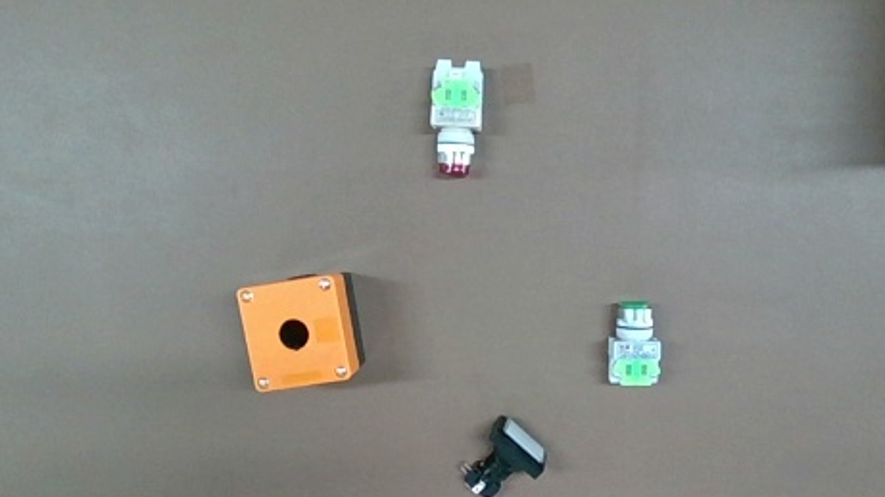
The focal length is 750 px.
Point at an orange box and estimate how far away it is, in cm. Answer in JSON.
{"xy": [302, 321], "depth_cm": 53.1}
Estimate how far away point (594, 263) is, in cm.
58.8
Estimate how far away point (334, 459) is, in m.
0.61
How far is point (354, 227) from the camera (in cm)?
58.4
